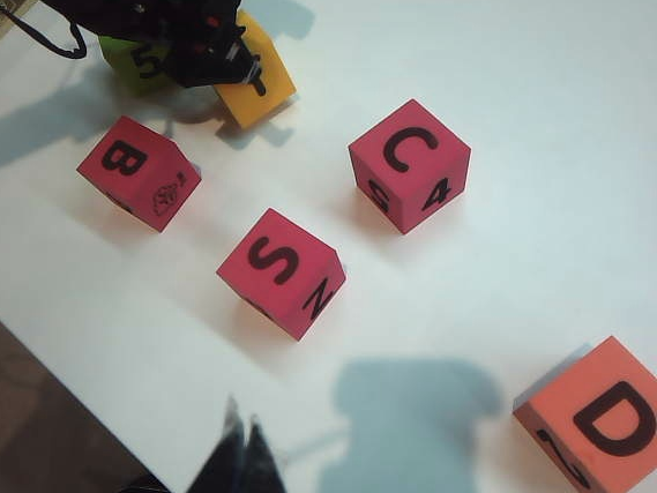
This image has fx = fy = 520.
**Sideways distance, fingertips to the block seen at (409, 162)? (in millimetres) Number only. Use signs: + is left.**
-71

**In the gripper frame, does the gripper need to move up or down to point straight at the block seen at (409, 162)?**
down

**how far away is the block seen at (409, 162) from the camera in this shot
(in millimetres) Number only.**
305

